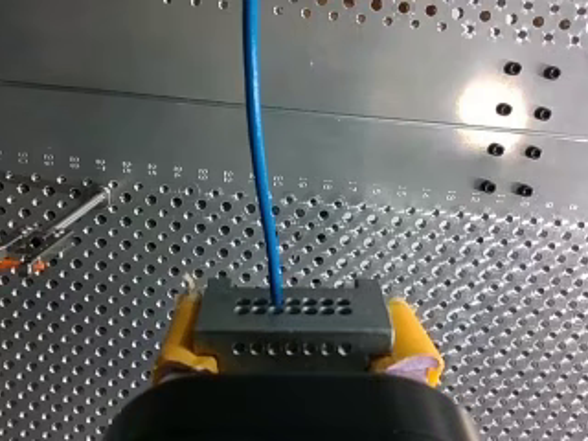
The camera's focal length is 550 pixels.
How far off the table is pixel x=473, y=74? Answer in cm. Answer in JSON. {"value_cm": 0.0}
